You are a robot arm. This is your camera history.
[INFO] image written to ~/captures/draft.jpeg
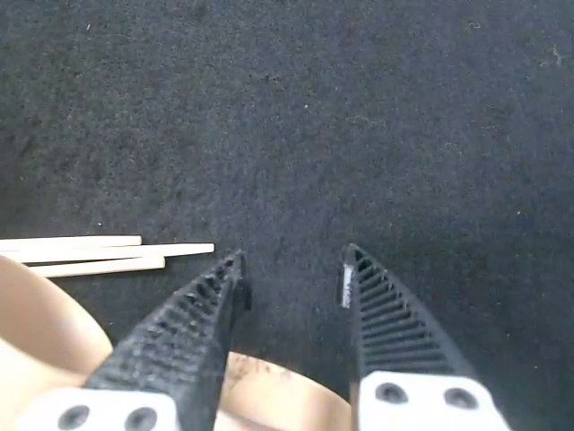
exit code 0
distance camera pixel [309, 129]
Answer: 21.4 centimetres.
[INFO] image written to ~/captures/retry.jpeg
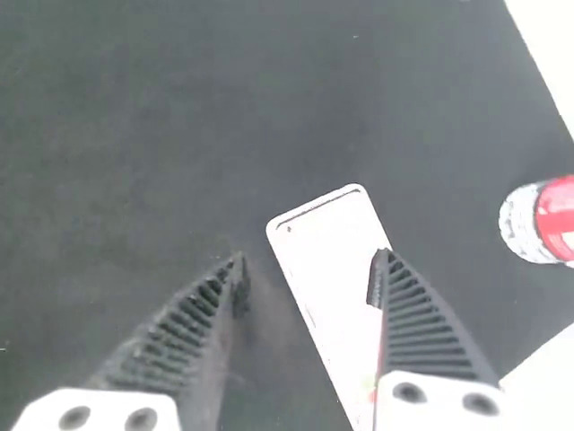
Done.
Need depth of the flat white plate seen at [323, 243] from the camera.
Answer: 26.7 centimetres.
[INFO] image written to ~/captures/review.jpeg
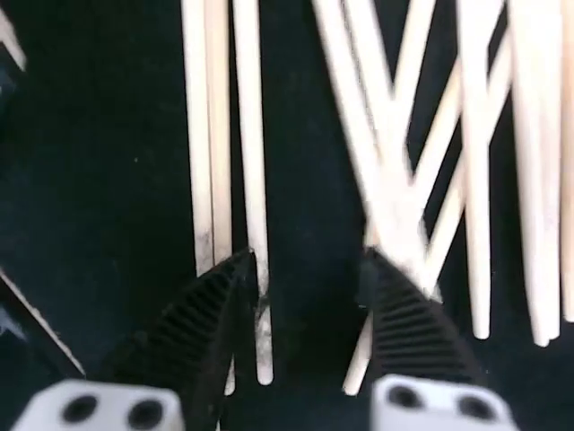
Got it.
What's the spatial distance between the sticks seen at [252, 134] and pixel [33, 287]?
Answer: 9.2 centimetres.
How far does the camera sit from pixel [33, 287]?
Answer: 13.7 centimetres.
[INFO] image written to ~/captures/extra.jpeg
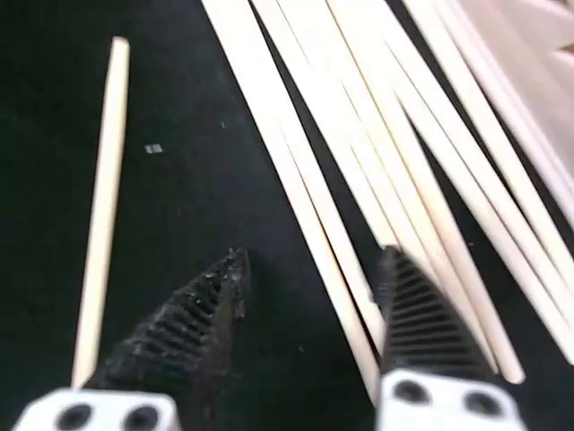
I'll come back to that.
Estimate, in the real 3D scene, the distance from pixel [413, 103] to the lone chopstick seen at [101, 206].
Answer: 9.6 centimetres.
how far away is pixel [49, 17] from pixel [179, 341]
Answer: 9.3 centimetres.
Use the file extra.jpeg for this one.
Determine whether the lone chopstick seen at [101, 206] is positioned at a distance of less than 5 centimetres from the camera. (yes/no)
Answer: No.
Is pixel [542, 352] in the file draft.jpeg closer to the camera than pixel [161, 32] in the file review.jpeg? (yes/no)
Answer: No.
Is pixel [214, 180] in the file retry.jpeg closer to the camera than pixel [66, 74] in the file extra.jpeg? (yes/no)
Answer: No.
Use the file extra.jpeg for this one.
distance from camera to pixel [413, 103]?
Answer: 12.1 centimetres.
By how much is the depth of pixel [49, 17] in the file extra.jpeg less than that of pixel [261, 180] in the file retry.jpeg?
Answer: 15.4 centimetres.
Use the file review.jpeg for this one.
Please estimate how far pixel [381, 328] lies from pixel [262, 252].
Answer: 4.7 centimetres.
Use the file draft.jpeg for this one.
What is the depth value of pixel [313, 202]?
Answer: 20.4 centimetres.
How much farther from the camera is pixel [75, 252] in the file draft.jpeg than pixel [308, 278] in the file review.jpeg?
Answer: 6.7 centimetres.
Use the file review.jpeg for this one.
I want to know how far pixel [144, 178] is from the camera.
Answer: 12.1 centimetres.
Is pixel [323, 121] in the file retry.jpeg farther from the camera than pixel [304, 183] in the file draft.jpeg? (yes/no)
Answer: Yes.
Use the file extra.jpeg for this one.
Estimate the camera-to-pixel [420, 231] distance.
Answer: 12.7 centimetres.
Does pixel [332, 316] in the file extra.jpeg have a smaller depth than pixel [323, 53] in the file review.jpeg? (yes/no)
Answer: No.
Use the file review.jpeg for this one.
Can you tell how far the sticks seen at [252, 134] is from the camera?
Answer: 11.4 centimetres.
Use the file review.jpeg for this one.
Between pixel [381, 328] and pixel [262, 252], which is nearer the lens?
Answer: Pixel [381, 328].
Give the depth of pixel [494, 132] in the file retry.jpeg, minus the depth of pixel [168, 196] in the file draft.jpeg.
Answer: 10.6 centimetres.
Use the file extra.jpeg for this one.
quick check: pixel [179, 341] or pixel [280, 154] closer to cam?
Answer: Pixel [179, 341].
